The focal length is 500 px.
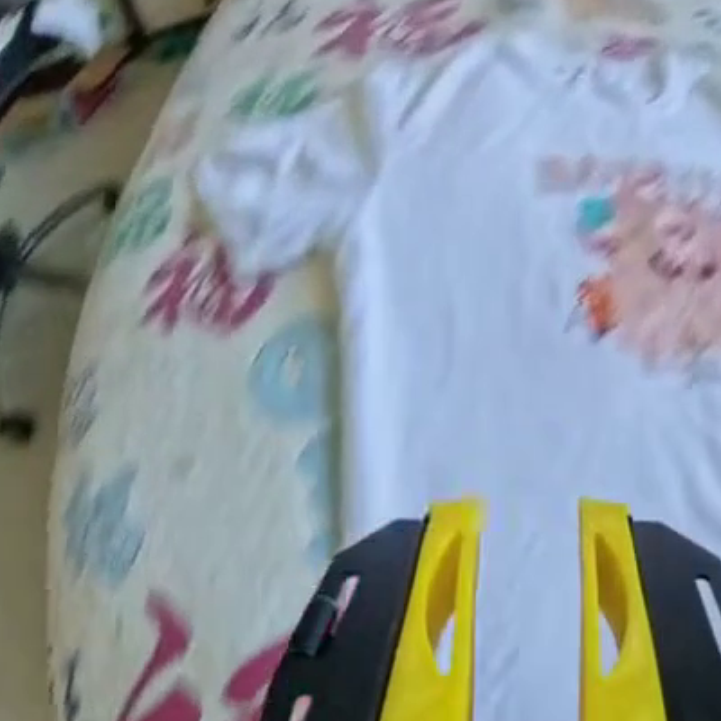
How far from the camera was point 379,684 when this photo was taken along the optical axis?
0.069 m

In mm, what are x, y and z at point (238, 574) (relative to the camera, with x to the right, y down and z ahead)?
(-87, 134, 319)

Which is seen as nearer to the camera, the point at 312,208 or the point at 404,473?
the point at 404,473

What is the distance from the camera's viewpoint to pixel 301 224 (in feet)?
1.510

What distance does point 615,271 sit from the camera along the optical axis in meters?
0.394

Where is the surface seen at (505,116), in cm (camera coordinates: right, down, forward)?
(13.1, -25.9, 49.4)

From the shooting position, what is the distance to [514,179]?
451mm

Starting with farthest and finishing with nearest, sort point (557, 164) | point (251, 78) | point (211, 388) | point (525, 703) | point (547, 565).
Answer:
point (251, 78) → point (557, 164) → point (211, 388) → point (547, 565) → point (525, 703)

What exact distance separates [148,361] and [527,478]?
31.6 centimetres

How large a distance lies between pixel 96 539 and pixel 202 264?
9.55 inches

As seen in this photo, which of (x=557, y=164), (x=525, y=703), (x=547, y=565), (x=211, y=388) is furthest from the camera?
(x=557, y=164)

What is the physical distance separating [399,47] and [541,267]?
0.403 metres

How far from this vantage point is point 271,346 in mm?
403

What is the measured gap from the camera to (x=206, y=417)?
0.382m

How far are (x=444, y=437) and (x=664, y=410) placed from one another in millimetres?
169

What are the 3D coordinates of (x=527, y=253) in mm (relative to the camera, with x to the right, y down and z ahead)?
(133, -94, 411)

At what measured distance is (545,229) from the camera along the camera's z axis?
42.1 cm

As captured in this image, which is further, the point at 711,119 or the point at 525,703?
the point at 711,119

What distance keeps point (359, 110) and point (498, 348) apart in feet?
1.056

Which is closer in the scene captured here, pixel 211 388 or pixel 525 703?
pixel 525 703

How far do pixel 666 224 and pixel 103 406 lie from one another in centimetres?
51.6

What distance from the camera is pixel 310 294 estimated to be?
1.381 feet

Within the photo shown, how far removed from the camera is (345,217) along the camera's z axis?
0.455 metres
